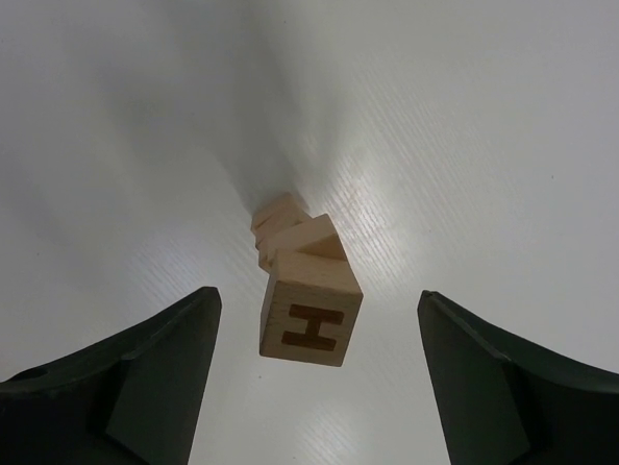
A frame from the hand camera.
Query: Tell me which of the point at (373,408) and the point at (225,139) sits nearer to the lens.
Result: point at (225,139)
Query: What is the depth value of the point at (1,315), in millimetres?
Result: 283
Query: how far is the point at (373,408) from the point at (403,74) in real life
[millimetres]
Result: 260
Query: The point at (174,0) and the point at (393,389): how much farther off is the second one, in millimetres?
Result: 101
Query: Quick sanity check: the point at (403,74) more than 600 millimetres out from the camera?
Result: no
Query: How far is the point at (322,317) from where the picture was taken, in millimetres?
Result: 145
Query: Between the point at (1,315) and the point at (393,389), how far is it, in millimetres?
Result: 293
